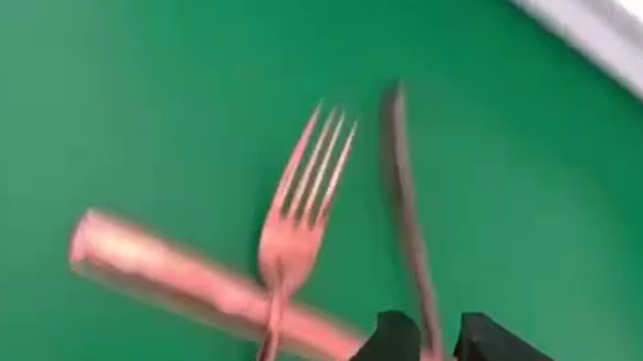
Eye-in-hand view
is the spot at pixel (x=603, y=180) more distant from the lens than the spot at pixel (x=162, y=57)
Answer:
Yep.
